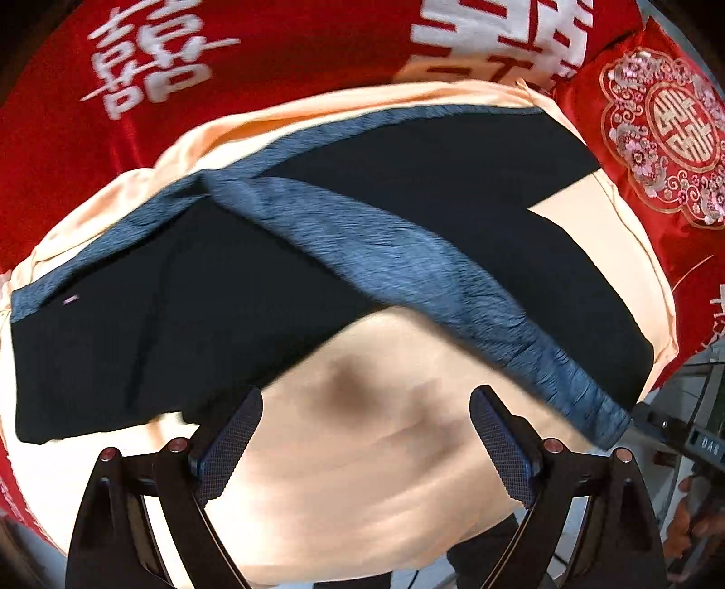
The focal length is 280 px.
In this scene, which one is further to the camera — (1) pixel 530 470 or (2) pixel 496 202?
(2) pixel 496 202

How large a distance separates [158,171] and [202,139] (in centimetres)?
6.2

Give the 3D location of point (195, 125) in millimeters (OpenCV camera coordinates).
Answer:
(-202, -220, 236)

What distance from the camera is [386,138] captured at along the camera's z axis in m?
0.232

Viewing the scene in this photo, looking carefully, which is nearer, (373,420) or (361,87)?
(373,420)

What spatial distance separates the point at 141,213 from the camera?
0.201 meters

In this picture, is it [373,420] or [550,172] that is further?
[550,172]

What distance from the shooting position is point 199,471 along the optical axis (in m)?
0.060

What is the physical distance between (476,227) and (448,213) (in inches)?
1.04

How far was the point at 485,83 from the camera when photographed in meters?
0.280

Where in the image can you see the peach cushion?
[363,453]

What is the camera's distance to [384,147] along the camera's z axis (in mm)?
229

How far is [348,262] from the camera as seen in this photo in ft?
0.559

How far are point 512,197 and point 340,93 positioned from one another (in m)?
0.218

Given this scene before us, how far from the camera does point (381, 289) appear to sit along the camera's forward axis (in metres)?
0.169

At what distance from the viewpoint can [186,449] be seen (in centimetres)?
6.5

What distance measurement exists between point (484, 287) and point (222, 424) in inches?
6.33

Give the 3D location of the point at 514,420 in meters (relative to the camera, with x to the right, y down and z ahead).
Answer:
(0.052, 0.039, 0.081)
